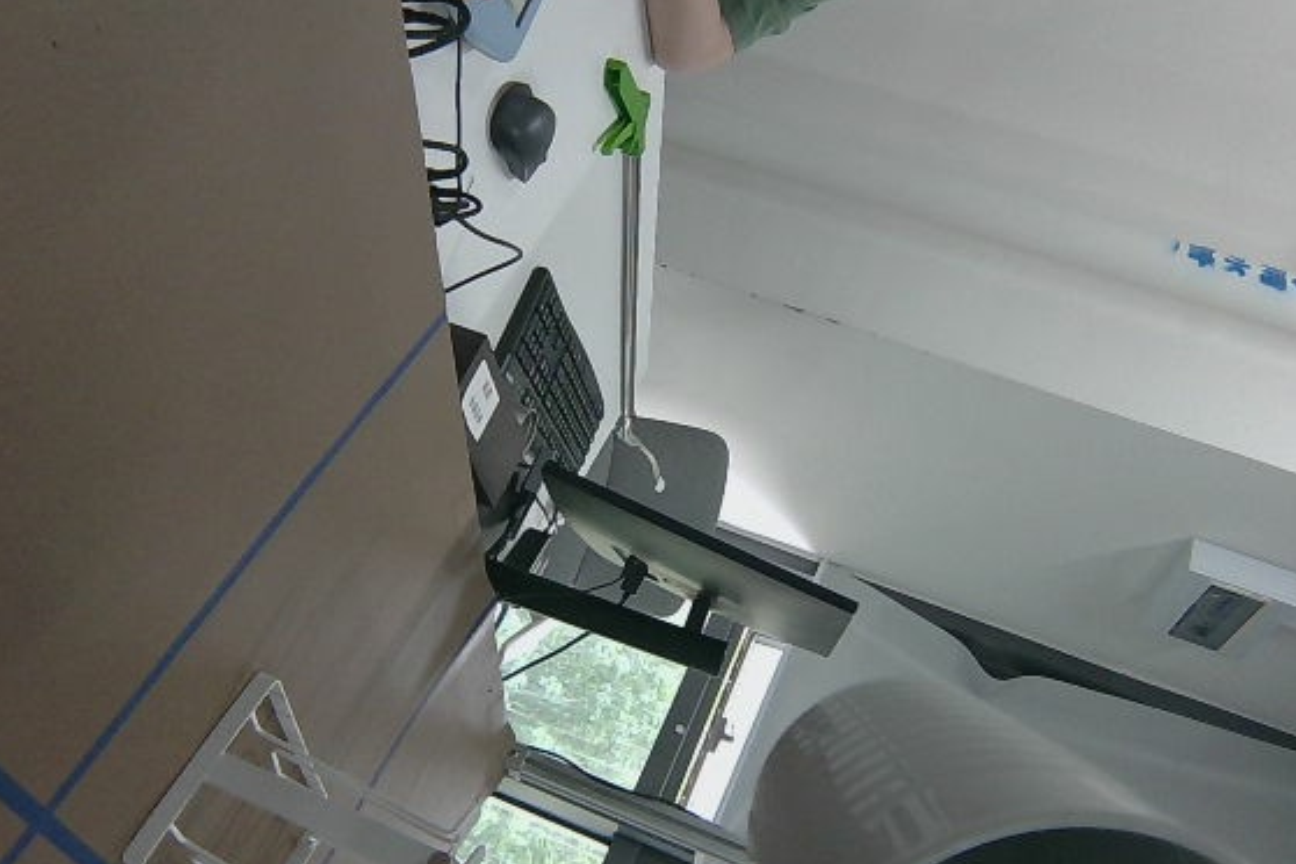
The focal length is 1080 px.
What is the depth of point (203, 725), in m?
0.645
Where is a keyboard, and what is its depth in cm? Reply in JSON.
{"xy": [540, 351], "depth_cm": 123.5}
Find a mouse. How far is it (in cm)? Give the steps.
Location: (526, 124)
Edge pixels: (492, 105), (547, 154)
Size in pixels = √((547 - 492)² + (154 - 105)²) = 74 px
Actual size ≈ 7.1 cm
Distance from the camera = focal length · actual size / size in pixels = 1080 · 7.1 / 74 = 103.6 cm
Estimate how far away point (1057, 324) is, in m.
2.382
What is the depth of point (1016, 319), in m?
2.384
